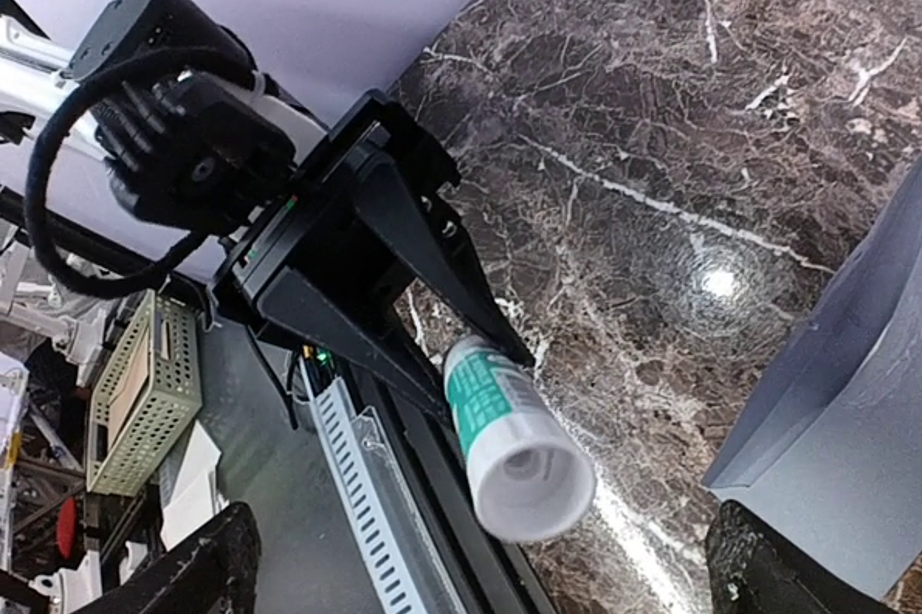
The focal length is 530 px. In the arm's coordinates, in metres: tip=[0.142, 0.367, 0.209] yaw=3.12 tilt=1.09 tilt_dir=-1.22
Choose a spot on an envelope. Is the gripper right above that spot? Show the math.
Envelope: at (884, 410)
Spot straight below the gripper: (491, 539)
Error right in the picture ≈ 0.098 m
Error up in the picture ≈ 0.040 m
Picture right, in the arm's axes = (cos(yaw), sin(yaw)) = (cos(3.12), sin(3.12)) = (-1.000, 0.022)
Picture up, in the arm's axes = (-sin(yaw), cos(yaw)) = (-0.022, -1.000)
Move = error right · picture right + error up · picture up = 0.098 · (-1.000, 0.022) + 0.040 · (-0.022, -1.000) = (-0.099, -0.038) m
Target = tip + move = (0.142, 0.367) + (-0.099, -0.038) = (0.043, 0.329) m
Distance to move = √((-0.099)² + (-0.038)²) = 0.106 m
Lined up (within 0.02 m)? 0.106 ≥ 0.02, so no
